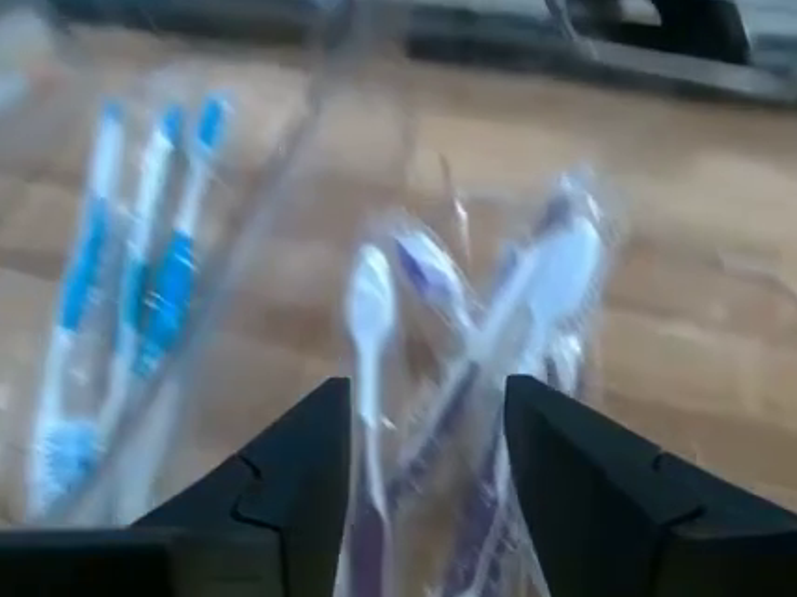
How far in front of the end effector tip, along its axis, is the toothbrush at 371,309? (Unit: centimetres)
8.4
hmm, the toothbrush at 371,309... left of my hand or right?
left
